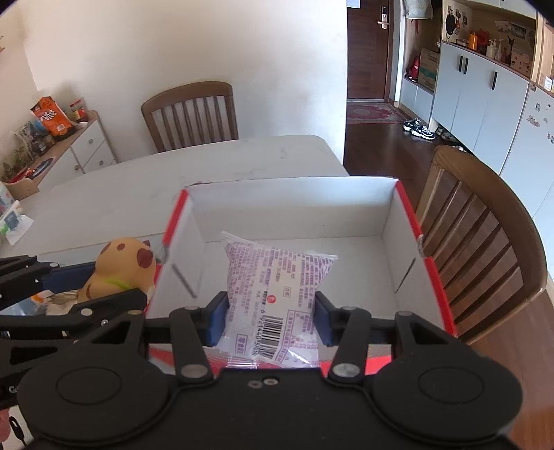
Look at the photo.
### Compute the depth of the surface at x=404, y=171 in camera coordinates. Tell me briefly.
Seen from the camera, the surface at x=404, y=171 lies at a depth of 170 centimeters.

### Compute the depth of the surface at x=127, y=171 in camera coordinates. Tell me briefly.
Seen from the camera, the surface at x=127, y=171 lies at a depth of 59 centimeters.

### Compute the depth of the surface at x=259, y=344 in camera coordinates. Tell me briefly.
Seen from the camera, the surface at x=259, y=344 lies at a depth of 12 centimeters.

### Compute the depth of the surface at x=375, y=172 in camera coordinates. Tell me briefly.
Seen from the camera, the surface at x=375, y=172 lies at a depth of 171 centimeters.

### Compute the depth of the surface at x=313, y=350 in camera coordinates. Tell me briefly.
Seen from the camera, the surface at x=313, y=350 lies at a depth of 12 centimeters.

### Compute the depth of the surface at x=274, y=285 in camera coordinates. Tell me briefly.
Seen from the camera, the surface at x=274, y=285 lies at a depth of 13 centimeters.

